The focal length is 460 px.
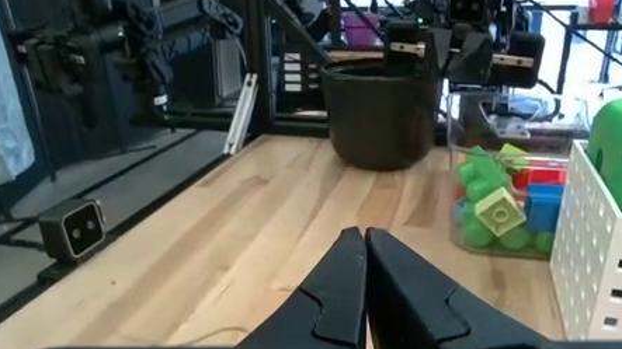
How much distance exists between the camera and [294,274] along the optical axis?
16.39 inches

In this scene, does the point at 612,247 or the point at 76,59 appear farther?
the point at 76,59

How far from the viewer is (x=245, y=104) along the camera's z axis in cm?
76.3

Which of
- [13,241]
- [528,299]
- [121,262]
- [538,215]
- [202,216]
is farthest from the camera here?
[13,241]

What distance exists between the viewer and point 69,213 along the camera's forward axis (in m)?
0.427

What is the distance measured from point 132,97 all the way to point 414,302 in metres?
0.900

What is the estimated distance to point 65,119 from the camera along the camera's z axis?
8.558 feet

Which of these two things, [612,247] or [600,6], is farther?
[600,6]

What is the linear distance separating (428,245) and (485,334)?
408mm

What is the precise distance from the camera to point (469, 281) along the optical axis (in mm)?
394

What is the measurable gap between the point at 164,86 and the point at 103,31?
0.143 metres

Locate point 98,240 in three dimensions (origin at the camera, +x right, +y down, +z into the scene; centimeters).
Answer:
(-20.9, 6.5, 45.9)

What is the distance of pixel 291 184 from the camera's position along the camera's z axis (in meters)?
0.608

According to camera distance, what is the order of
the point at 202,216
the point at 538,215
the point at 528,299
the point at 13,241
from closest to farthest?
1. the point at 528,299
2. the point at 538,215
3. the point at 202,216
4. the point at 13,241

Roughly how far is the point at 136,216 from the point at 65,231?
11.6cm

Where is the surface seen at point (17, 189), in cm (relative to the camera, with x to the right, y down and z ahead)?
(-146.1, 7.7, 232.6)

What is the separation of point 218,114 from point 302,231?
467 mm

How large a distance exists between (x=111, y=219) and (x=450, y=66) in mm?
420

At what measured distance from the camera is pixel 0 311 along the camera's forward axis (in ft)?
1.239

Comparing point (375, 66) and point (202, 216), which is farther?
point (375, 66)

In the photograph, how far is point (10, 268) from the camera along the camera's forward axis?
5.999 feet

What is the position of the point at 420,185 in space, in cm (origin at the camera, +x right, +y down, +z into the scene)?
(14.2, 1.4, 58.8)

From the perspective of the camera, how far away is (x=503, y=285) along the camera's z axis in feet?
1.270
